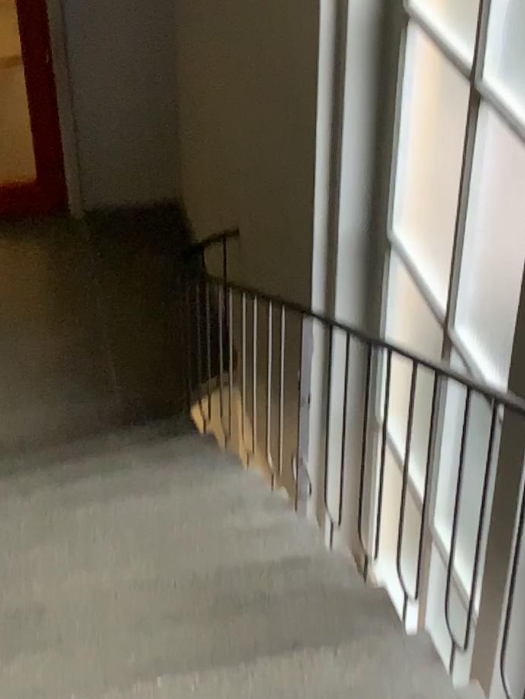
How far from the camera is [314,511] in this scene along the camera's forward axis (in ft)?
14.4

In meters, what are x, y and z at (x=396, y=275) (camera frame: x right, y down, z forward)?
(0.50, -0.28, 4.63)

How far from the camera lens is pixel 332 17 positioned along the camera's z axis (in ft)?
14.1

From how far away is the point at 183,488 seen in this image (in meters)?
4.82

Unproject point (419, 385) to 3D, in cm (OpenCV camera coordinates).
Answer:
(42, 9, 329)

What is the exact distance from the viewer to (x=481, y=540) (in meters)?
3.01

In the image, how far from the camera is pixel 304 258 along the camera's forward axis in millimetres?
4824

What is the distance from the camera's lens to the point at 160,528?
174 inches

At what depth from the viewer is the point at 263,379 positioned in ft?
15.8

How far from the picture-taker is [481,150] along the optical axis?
11.6ft

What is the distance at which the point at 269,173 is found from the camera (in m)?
4.86
